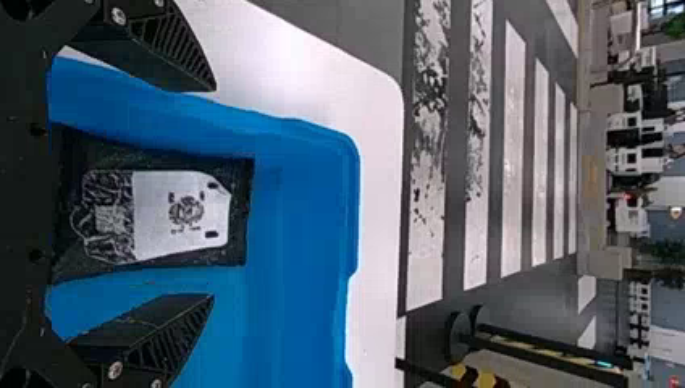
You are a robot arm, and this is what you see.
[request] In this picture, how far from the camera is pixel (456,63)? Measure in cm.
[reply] 231.3 cm
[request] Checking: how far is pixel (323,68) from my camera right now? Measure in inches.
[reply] 14.9 in
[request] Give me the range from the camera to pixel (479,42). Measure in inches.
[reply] 102.2 in
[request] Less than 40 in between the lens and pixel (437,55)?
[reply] Nope
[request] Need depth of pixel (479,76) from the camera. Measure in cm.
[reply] 259.9 cm
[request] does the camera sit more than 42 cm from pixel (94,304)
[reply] Nope
